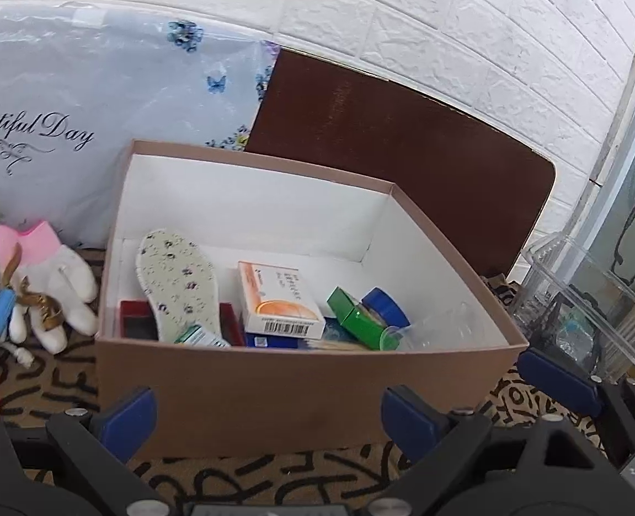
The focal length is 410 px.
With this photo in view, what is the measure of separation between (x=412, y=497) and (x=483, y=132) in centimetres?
51.5

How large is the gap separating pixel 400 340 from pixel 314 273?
5.26 inches

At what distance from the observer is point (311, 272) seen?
1.555 ft

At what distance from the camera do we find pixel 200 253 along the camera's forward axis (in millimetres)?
386

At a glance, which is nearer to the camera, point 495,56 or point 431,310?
point 431,310

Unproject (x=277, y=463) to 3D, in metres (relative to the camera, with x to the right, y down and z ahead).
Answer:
(-0.025, 0.144, 0.262)

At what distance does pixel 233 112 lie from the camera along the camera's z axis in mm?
376

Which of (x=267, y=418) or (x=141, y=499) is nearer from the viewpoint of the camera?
(x=141, y=499)

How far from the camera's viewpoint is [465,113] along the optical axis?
47.0 cm

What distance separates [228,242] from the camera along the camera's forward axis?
1.486 ft

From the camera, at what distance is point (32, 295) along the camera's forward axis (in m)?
0.278

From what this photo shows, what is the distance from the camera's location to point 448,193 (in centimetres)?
52.1

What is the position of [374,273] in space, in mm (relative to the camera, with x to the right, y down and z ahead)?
(70, 18, 500)

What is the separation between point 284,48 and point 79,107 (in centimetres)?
20.2

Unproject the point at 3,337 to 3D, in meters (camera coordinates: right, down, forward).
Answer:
(-0.236, 0.056, 0.240)

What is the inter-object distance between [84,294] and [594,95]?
83.4 cm

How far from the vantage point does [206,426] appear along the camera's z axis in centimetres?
21.8

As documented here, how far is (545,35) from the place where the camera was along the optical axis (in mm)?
484

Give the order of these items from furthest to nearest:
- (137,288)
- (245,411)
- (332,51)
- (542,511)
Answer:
1. (332,51)
2. (137,288)
3. (245,411)
4. (542,511)

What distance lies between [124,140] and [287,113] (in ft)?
0.536

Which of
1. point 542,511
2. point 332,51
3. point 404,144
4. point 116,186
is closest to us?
point 542,511

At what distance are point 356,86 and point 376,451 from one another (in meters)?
0.350
